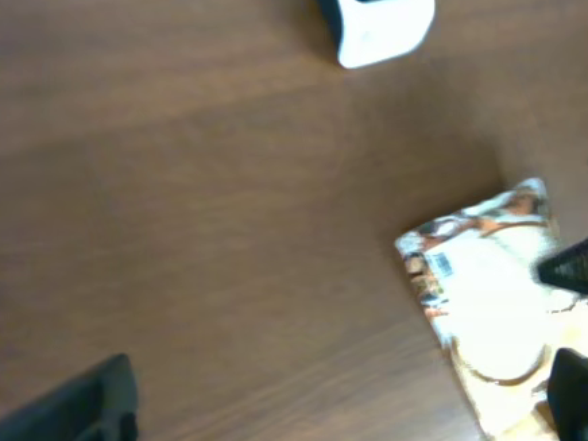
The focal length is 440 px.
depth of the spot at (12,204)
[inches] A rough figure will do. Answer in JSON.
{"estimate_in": 14}
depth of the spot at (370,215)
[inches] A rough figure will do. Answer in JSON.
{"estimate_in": 16}
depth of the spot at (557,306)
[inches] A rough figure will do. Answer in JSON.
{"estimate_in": 15}
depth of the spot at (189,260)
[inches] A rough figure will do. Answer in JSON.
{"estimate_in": 15}
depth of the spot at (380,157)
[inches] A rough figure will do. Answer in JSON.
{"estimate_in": 16}
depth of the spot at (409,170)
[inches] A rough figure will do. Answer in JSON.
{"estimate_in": 16}
